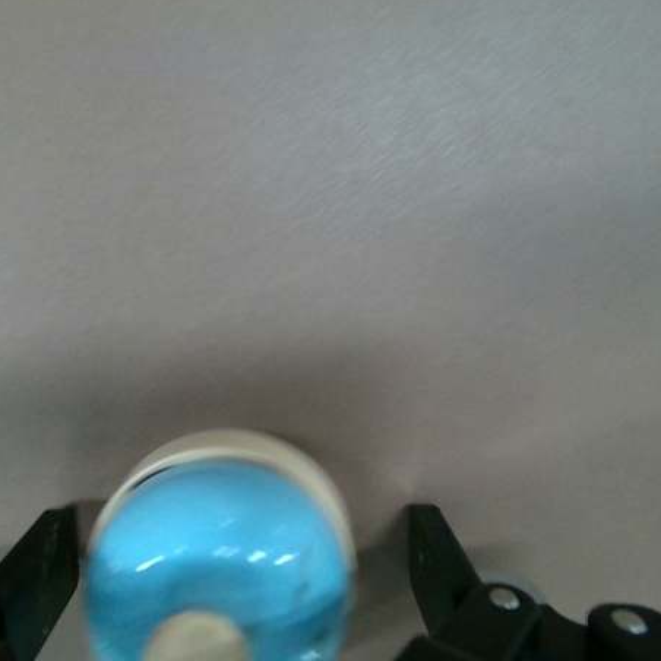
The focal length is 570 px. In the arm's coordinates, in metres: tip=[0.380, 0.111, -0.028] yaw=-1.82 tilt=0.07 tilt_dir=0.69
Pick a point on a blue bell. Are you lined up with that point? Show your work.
Blue bell: pixel (220, 565)
Where the gripper would land: (242, 518)
Offset right in the picture ≈ 0.002 m
Offset up in the picture ≈ 0.015 m, after correcting for the viewing angle (in raw pixels, the point is below the landing spot)
Picture right, in the arm's axes = (cos(yaw), sin(yaw)) = (cos(-1.82), sin(-1.82)) = (-0.247, -0.969)
Picture up, in the arm's axes = (-sin(yaw), cos(yaw)) = (0.969, -0.247)
Move = offset right * picture right + offset up * picture up = 0.002 * (-0.247, -0.969) + 0.015 * (0.969, -0.247) = (0.014, -0.006) m
Goal = tip + move = (0.380, 0.111) + (0.014, -0.006) = (0.394, 0.105) m
Distance to move = sqrt(0.014^2 + (-0.006)^2) = 0.015 m
Lined up (within 0.02 m)? 0.015 < 0.02, so yes
